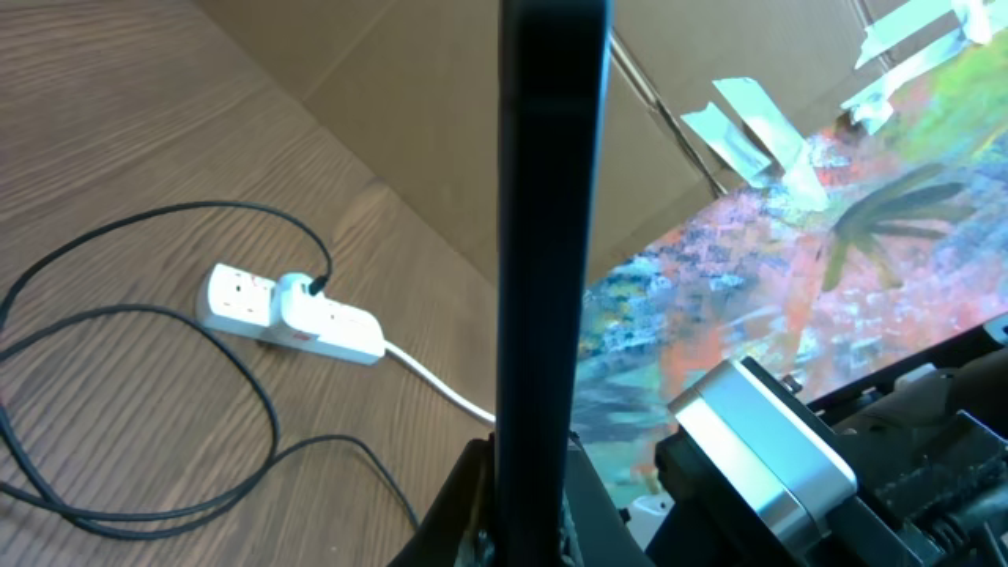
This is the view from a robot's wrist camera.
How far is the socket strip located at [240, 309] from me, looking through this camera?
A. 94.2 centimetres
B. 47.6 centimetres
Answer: B
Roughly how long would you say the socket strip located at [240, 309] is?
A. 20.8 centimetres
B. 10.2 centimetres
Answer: A
